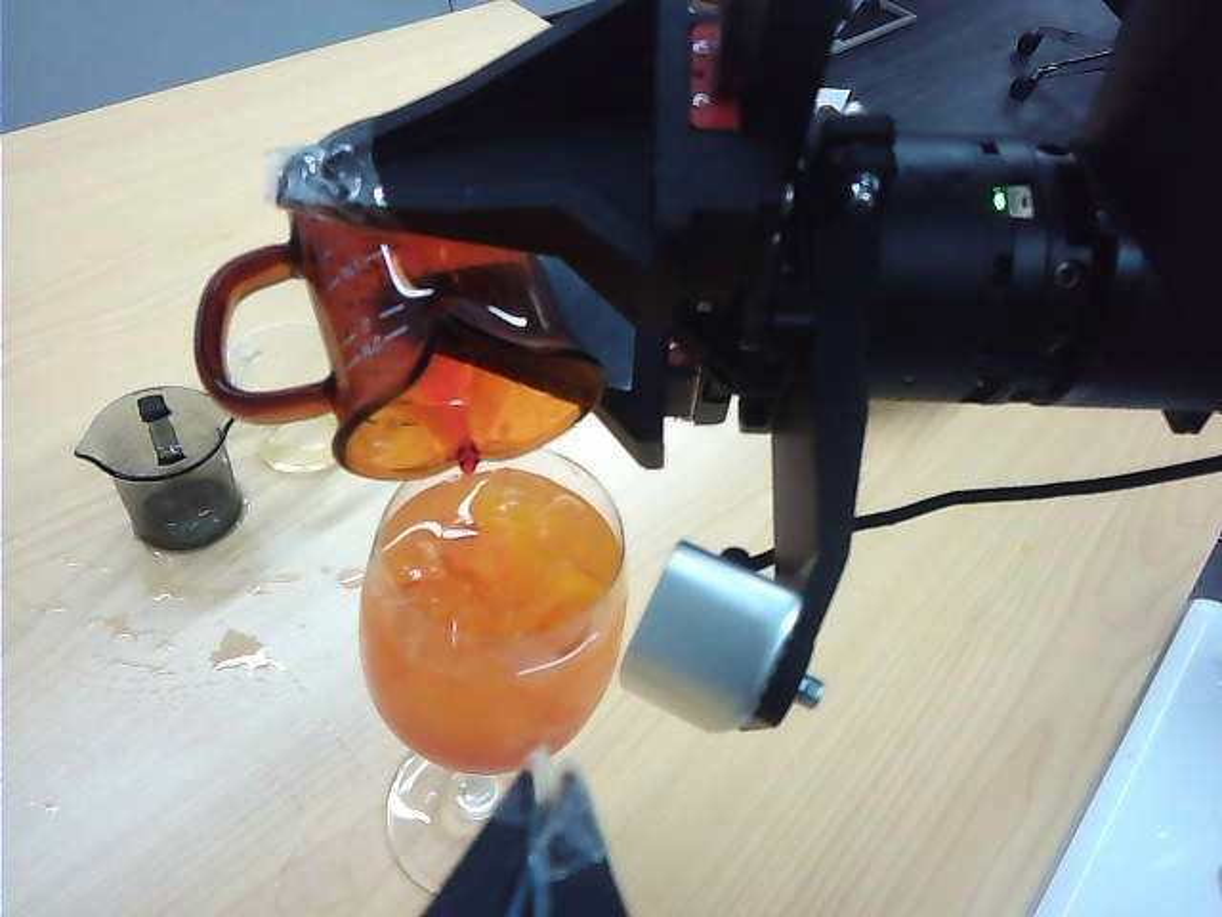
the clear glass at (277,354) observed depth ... 0.530 metres
